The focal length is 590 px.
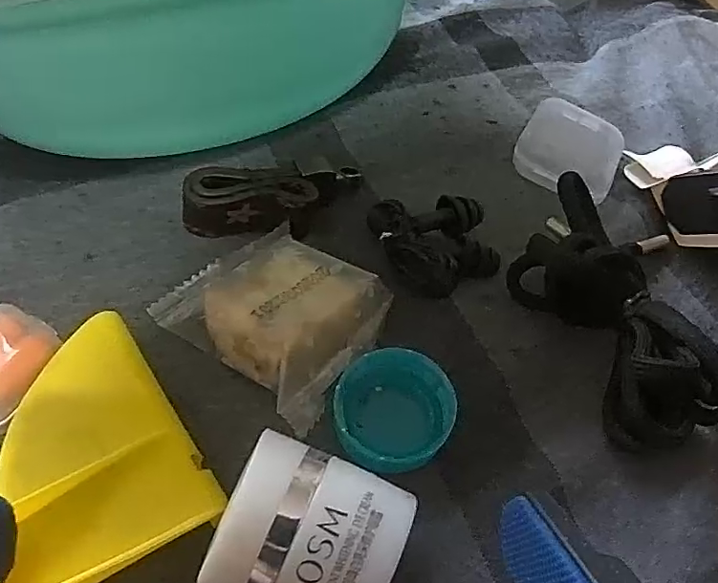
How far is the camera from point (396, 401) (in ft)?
0.493

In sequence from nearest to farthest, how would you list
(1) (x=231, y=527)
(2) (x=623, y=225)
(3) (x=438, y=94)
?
(1) (x=231, y=527) < (2) (x=623, y=225) < (3) (x=438, y=94)

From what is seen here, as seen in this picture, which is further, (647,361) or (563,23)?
(563,23)

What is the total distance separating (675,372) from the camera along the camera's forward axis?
13.0cm

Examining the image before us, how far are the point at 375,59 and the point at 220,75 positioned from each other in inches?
3.11

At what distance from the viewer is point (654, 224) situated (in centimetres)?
20.3

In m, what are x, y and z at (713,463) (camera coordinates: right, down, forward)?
(0.106, 0.046, 0.144)

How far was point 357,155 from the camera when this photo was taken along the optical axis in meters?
0.213

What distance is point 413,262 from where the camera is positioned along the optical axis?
0.175 meters

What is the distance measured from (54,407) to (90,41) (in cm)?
10.1

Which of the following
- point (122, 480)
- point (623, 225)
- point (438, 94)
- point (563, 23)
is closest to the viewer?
point (122, 480)

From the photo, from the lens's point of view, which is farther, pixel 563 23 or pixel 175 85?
pixel 563 23

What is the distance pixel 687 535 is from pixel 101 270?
7.46 inches

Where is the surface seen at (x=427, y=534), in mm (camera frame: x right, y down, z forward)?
(18, 56, 130)

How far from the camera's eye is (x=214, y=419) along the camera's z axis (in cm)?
14.4

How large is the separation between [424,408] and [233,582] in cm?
6.8

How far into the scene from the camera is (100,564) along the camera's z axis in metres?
0.107

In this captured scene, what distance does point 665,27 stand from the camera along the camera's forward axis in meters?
0.290

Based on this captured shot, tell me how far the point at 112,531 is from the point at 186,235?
0.100 meters

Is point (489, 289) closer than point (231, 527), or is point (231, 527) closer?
point (231, 527)

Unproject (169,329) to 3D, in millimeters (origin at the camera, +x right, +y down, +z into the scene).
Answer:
(-53, 10, 159)

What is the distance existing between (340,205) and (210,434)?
91mm

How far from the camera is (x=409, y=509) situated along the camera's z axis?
112 mm
